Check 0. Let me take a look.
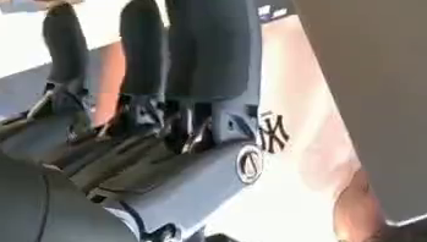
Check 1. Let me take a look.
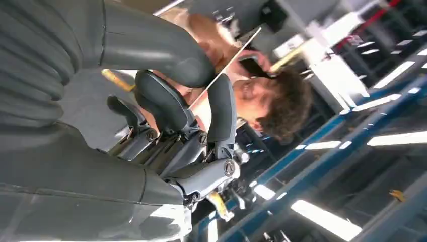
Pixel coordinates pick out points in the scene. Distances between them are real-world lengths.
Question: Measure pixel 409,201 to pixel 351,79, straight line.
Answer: Around 289.3 centimeters.

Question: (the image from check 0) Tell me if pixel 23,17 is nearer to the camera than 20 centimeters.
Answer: No.

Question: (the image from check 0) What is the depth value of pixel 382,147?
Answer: Around 32.6 centimeters.

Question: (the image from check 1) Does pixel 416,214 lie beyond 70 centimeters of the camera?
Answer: Yes.

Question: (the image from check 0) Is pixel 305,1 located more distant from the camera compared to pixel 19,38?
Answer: No.

